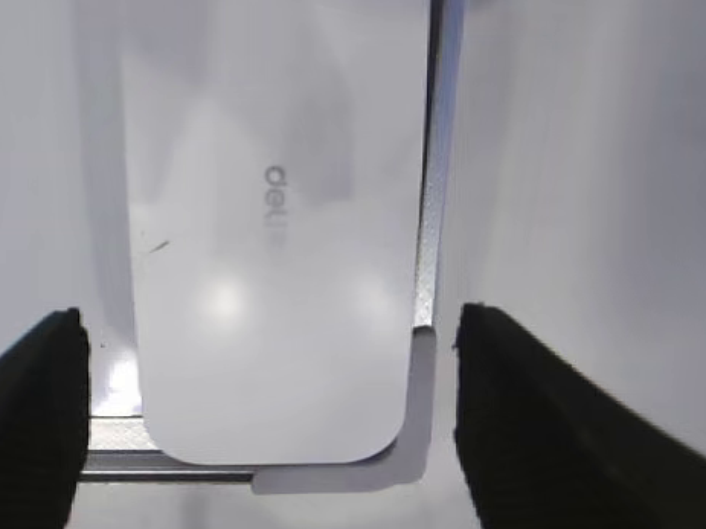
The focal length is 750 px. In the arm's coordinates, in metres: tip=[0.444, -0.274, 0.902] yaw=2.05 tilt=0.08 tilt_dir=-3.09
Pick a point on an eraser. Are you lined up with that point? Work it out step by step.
Eraser: pixel (272, 163)
Where the gripper would land: (260, 255)
Offset right in the picture: about 0.003 m
Offset up in the picture: about 0.020 m
Picture right, in the arm's axes = (cos(yaw), sin(yaw)) = (cos(2.05), sin(2.05)) = (-0.461, 0.887)
Picture up, in the arm's axes = (-sin(yaw), cos(yaw)) = (-0.887, -0.461)
Move = offset right * picture right + offset up * picture up = 0.003 * (-0.461, 0.887) + 0.020 * (-0.887, -0.461) = (-0.019, -0.007) m
New position = tip + move = (0.444, -0.274) + (-0.019, -0.007) = (0.425, -0.281) m
Length of the move = sqrt((-0.019)^2 + (-0.007)^2) = 0.02025 m
Lined up (within 0.02 m)? 0.02025 >= 0.02, so no
